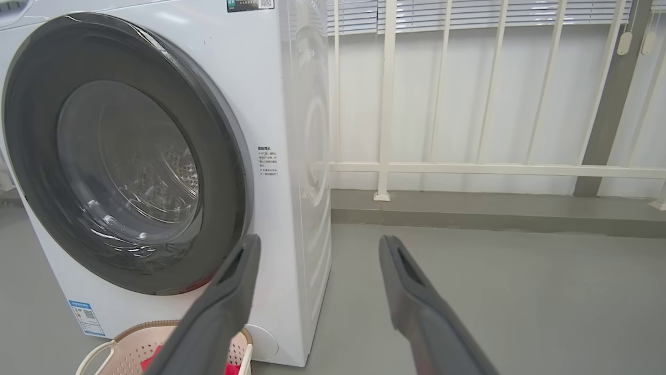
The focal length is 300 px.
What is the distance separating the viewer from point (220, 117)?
400 mm

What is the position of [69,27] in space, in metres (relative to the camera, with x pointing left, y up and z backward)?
(0.373, 0.228, -0.382)

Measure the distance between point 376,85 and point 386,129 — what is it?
0.18 meters

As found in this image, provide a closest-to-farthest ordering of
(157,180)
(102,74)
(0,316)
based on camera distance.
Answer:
(102,74)
(157,180)
(0,316)

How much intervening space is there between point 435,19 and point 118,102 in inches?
42.06

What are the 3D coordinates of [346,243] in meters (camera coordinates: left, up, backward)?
(-0.046, -0.204, -1.095)

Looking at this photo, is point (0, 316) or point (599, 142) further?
point (599, 142)

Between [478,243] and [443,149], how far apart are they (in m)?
0.40

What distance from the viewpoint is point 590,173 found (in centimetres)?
120.7

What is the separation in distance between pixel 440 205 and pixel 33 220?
131.0cm

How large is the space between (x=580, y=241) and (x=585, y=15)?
0.78 metres

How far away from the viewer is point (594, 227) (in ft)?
3.88

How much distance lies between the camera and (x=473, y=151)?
1.27 meters

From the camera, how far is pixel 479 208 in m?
1.28

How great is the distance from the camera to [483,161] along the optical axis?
124.2cm

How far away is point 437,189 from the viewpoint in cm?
141.4

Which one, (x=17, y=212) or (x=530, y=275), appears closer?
(x=530, y=275)

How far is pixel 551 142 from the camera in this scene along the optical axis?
1239mm

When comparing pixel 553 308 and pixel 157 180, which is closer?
pixel 157 180

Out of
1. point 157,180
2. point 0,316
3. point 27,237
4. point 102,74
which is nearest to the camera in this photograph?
point 102,74

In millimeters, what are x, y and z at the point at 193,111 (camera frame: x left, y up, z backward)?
(196, 108, -404)

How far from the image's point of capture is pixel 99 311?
0.63 meters

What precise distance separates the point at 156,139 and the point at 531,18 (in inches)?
49.96
